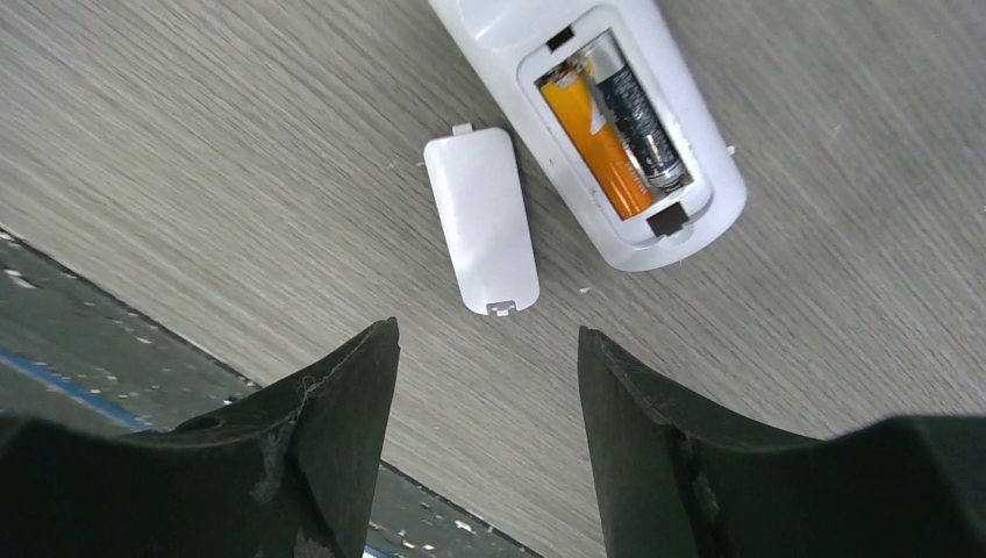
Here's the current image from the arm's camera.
Tell me whether the dark battery @ [628, 105] is left or right of the end effector. Answer in a sentence.
Answer:
The lateral correction needed for the dark battery @ [628, 105] is to the right.
The dark battery @ [628, 105]: how far in front of the fingers, along the direction the hand points? Answer in a sentence.
Answer:
The dark battery @ [628, 105] lies ahead of the gripper tips, along the gripper axis, by 3 cm.
